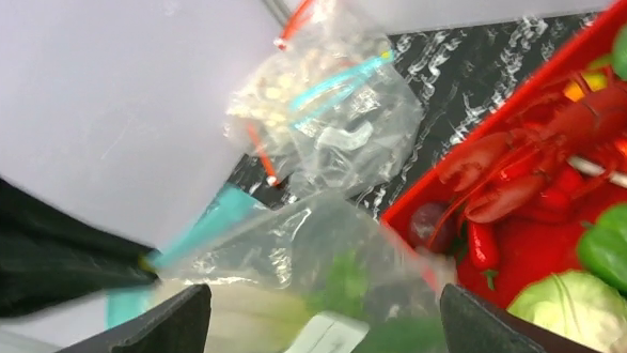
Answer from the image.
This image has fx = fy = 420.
<question>Is it wrong to say the red lobster isn't to the left of the green pepper at (623,249)?</question>
<answer>yes</answer>
<question>If columns are counted from the image's left edge, is the green pepper at (623,249)'s column number minus the red lobster's negative or positive?</question>
<answer>positive</answer>
<question>Would the part of the red basket at (537,251) survive a crop that discards the right half of the image?</question>
<answer>no</answer>
